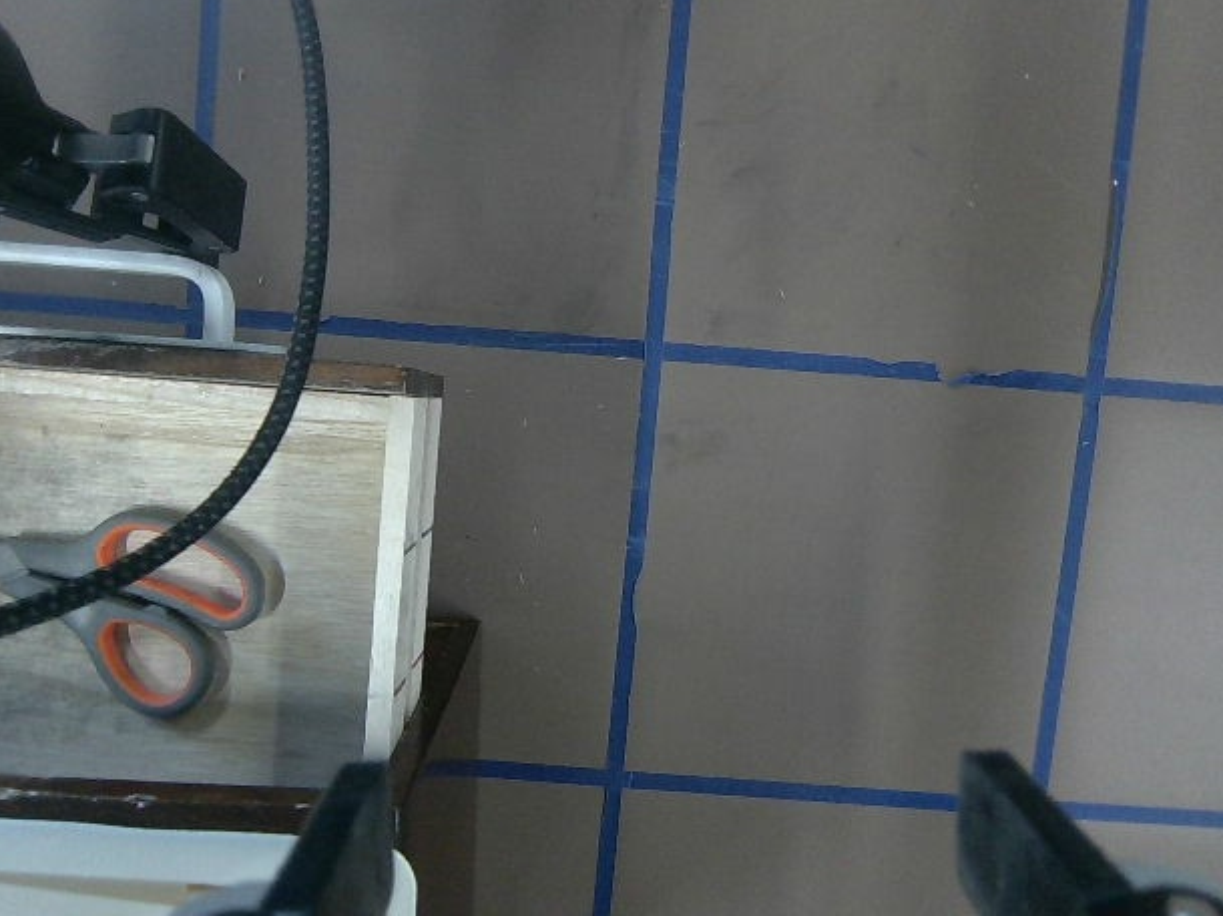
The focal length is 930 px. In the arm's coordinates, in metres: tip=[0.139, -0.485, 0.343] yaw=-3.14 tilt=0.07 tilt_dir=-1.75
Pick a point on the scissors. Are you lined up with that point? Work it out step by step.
Scissors: pixel (155, 639)
Where the gripper would land: (618, 521)
Offset right in the picture ≈ -0.195 m
Offset up in the picture ≈ -0.030 m
Picture right, in the arm's axes = (cos(yaw), sin(yaw)) = (cos(-3.14), sin(-3.14)) = (-1.000, -0.002)
Picture up, in the arm's axes = (-sin(yaw), cos(yaw)) = (0.002, -1.000)
Move = offset right × picture right + offset up × picture up = -0.195 × (-1.000, -0.002) + (-0.030) × (0.002, -1.000) = (0.195, 0.030) m
Goal = tip + move = (0.139, -0.485) + (0.195, 0.030) = (0.334, -0.455) m
Length of the move = √(0.195² + 0.030²) = 0.197 m
Lined up (within 0.02 m)? 0.197 ≥ 0.02, so no
